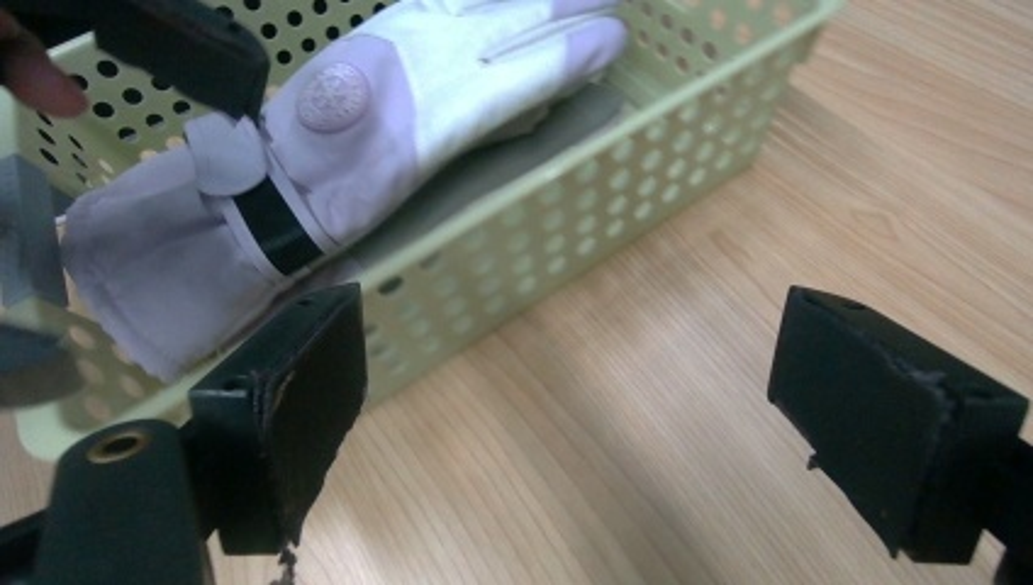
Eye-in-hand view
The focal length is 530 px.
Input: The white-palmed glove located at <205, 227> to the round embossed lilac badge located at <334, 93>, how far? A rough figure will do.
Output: 7 cm
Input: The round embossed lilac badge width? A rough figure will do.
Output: 3 cm
